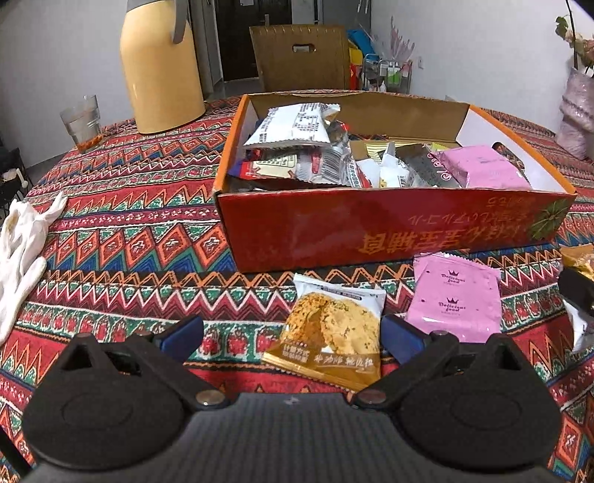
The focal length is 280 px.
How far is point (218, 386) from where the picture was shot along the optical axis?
14.2 centimetres

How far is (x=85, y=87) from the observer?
6.177 ft

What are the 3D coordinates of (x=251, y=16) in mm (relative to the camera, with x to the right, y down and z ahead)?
(-653, -3668, 3213)

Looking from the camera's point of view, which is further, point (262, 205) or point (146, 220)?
point (146, 220)

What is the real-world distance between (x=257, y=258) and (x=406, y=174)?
12.4 centimetres

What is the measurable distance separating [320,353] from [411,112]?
13.47 inches

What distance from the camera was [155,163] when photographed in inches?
13.33

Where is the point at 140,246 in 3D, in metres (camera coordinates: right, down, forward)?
(-0.138, -0.001, 0.225)

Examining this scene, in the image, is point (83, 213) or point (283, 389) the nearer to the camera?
point (283, 389)

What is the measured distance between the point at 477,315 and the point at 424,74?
188.9 centimetres

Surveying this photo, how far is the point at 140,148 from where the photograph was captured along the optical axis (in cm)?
38.6

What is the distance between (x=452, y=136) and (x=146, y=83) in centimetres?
50.6

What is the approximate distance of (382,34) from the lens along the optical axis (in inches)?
74.36

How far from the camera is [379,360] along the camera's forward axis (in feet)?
0.43

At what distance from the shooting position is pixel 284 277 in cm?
19.7

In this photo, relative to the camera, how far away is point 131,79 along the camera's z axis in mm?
357

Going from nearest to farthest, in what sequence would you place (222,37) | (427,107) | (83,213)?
(83,213), (427,107), (222,37)

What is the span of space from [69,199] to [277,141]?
0.34 metres

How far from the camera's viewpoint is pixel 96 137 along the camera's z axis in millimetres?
428

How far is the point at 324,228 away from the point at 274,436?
0.14 metres

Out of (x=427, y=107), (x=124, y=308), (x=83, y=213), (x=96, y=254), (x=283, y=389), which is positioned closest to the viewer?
(x=283, y=389)

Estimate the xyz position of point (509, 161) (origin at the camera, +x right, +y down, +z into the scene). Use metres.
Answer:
(0.203, -0.081, 0.193)

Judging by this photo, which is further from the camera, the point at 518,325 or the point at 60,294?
the point at 60,294
